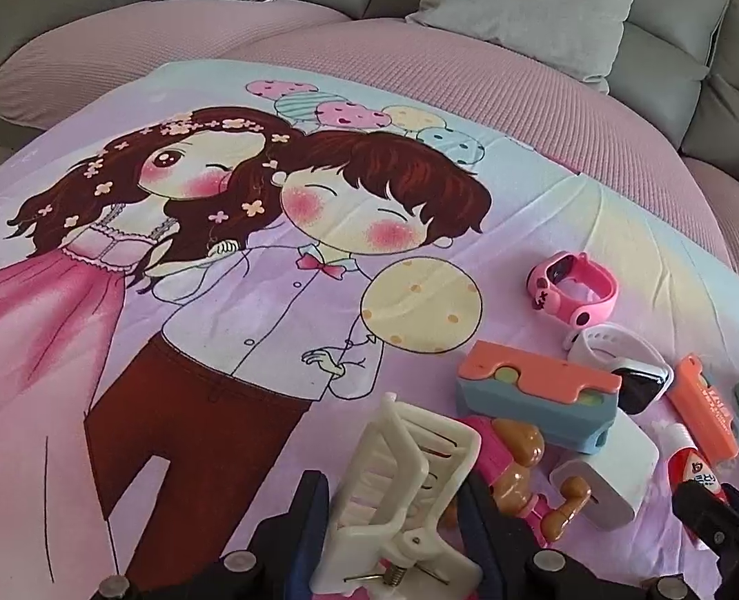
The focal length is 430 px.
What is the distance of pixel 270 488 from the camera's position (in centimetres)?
14.3

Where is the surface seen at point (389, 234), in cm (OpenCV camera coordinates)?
(1.1, -3.9, 24.5)

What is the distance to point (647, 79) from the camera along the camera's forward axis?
692mm

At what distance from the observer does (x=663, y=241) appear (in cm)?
32.0

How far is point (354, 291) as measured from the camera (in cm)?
21.7

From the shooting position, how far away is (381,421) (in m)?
0.108

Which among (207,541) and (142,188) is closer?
(207,541)

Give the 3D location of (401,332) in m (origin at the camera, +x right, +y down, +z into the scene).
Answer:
(0.016, 0.015, 0.204)

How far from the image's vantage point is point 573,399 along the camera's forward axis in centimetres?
15.1

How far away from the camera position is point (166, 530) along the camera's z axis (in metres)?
0.125

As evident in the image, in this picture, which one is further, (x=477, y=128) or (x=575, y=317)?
(x=477, y=128)

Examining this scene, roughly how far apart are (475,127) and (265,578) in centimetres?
40.2

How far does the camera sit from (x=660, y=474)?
0.569ft

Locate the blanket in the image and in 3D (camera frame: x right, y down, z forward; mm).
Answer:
(184, 383), at (-78, 33, 165)

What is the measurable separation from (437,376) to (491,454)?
6.3 centimetres

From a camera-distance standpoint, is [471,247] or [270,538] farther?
[471,247]

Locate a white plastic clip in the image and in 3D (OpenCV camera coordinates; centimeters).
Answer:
(401, 514), at (0.7, 4.7, 8.4)

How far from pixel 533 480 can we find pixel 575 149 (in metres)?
0.404

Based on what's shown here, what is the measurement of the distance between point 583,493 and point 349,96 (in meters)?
0.374
